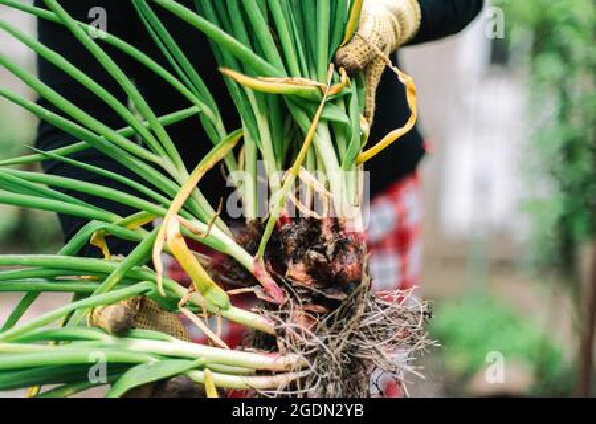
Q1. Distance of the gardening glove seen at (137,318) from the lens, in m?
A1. 1.45

